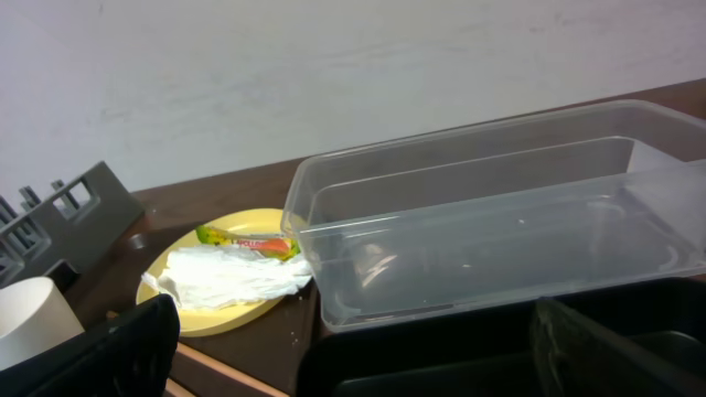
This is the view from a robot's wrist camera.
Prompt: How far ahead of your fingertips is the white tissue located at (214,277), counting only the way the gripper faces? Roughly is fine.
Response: approximately 23 cm

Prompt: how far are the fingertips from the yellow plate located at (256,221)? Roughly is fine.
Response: approximately 38 cm

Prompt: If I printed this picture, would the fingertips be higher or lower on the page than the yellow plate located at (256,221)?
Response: lower

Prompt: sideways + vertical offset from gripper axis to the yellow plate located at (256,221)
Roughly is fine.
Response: left 12 cm and down 14 cm

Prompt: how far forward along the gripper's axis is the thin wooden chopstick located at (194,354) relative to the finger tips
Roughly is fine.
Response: approximately 15 cm

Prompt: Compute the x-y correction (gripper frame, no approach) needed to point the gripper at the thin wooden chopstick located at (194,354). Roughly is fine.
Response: left 13 cm and down 18 cm

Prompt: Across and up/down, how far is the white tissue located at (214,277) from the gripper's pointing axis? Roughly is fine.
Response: left 14 cm and down 16 cm

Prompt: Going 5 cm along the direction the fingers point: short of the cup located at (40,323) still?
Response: yes

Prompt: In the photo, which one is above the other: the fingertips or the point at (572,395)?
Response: the fingertips

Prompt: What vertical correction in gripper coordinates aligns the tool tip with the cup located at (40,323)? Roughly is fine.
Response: down 12 cm

